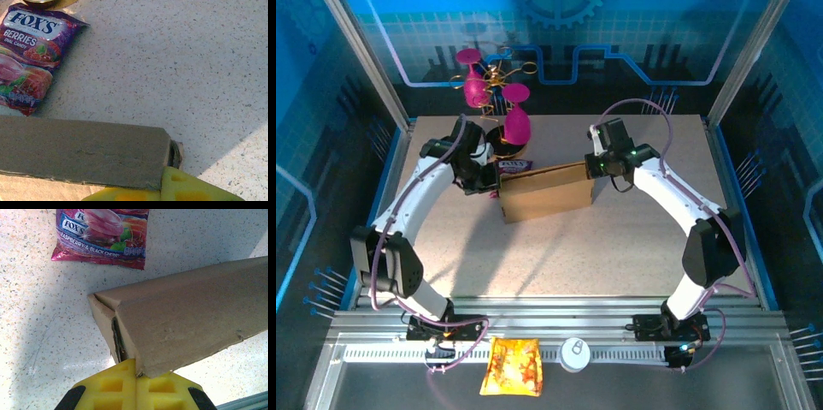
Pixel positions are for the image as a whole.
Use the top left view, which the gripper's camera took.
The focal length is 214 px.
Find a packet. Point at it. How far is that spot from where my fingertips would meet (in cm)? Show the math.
Where the fingertips would meet: pixel (161, 179), depth ≈ 9.3 cm
Packet: pixel (21, 58), depth ≈ 28.4 cm
Ahead = object depth - fingertip depth = 28.4 - 9.3 = 19.1 cm
Right of the fingertips ≈ -18.6 cm
Down from the fingertips ≈ -9.2 cm
Straight-line distance = sqrt(ahead^2 + right^2 + down^2) = sqrt(19.1^2 + (-18.6)^2 + (-9.2)^2) = 28.2 cm
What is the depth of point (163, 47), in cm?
29.9
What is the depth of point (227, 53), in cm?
28.5
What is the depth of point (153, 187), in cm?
7.2
